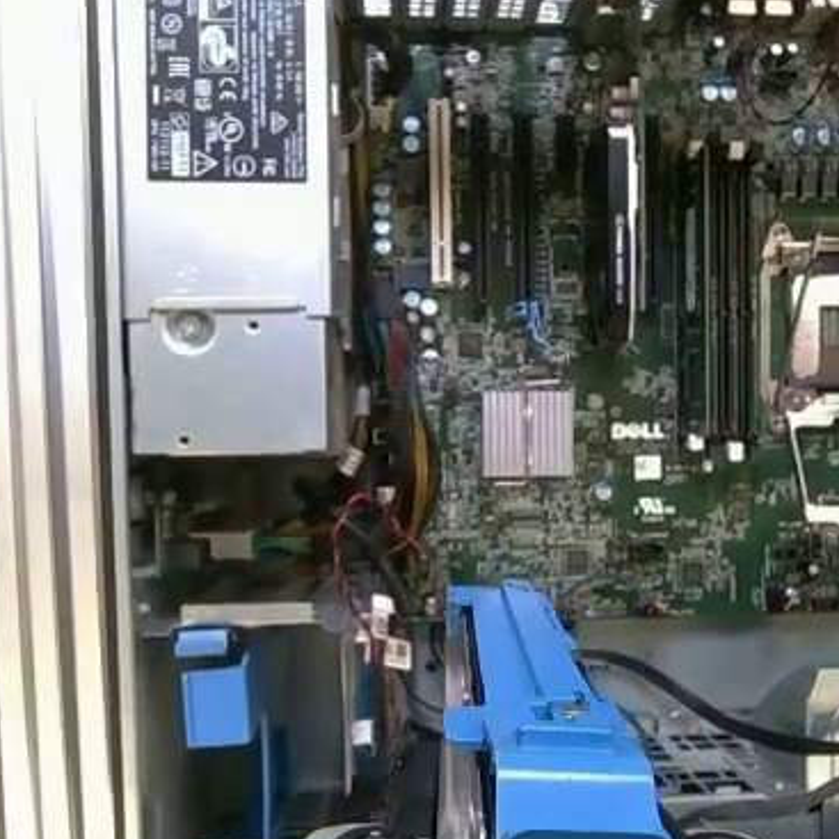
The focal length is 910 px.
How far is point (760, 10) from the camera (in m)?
0.430
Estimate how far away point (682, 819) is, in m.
0.377
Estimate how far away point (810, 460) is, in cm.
45.7
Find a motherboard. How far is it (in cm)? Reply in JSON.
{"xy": [700, 277], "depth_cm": 44.6}
